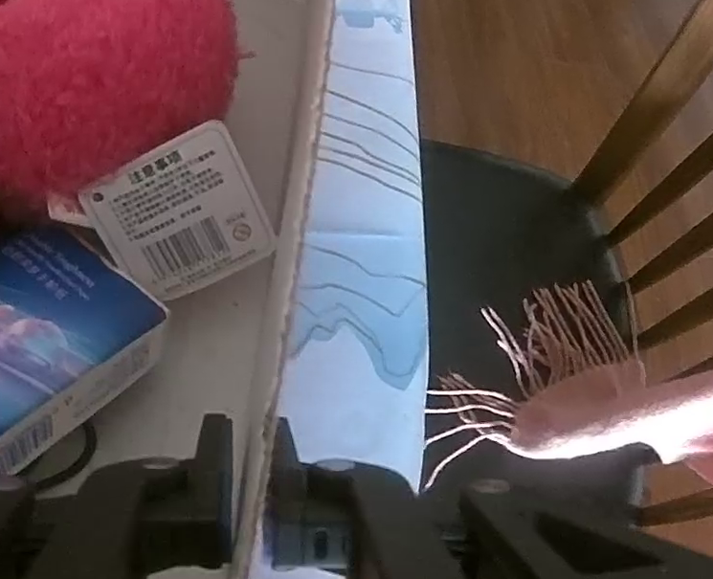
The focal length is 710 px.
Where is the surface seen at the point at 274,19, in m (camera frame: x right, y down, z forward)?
(-0.032, -0.111, 0.276)

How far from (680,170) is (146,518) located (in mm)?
571

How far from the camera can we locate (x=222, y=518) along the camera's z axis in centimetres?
8.7

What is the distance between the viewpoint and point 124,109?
0.551 feet

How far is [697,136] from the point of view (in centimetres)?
129.1

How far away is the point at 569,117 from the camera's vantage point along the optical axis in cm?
128.2

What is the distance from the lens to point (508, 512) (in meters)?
0.082

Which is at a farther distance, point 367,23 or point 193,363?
point 367,23

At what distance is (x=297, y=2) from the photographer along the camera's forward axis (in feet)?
0.923

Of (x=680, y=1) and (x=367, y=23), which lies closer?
(x=367, y=23)

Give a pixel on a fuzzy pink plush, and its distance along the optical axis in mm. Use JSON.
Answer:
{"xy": [91, 71], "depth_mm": 162}

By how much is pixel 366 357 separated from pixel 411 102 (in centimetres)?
11.3

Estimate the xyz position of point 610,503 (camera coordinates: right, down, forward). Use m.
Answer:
(0.217, 0.179, 0.553)

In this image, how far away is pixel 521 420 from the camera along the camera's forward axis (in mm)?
546

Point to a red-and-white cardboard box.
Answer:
(319, 71)

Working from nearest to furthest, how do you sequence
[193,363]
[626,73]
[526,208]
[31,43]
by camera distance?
[31,43] → [193,363] → [526,208] → [626,73]

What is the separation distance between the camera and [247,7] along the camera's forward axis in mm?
277

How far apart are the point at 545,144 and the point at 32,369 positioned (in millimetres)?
1200

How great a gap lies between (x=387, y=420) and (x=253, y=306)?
0.056 m
